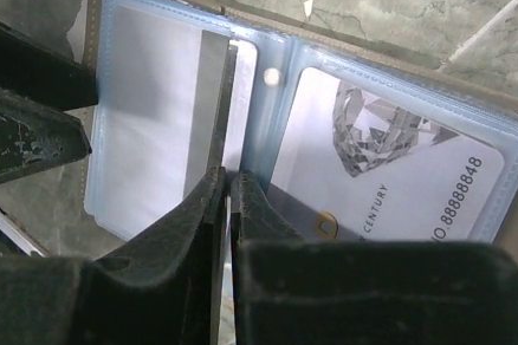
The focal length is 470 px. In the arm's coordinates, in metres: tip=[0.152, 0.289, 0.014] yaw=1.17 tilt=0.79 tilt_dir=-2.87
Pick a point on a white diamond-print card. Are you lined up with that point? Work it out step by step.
White diamond-print card: pixel (367, 169)
Where the gripper would land, going straight down: (248, 168)
Gap right in the image ≈ 0.042 m
Gap up in the image ≈ 0.011 m
Image right, in the arm's axes = (cos(yaw), sin(yaw)) = (cos(1.17), sin(1.17)) = (0.390, 0.921)
Image up, in the arm's axes = (-sin(yaw), cos(yaw)) = (-0.921, 0.390)
Move = gap right × image right + gap up × image up = 0.042 × (0.390, 0.921) + 0.011 × (-0.921, 0.390) = (0.006, 0.043) m
Target = tip + move = (0.152, 0.289) + (0.006, 0.043) = (0.158, 0.332) m
Distance to move = √(0.006² + 0.043²) = 0.043 m
Lined up (within 0.02 m)? 0.043 ≥ 0.02, so no
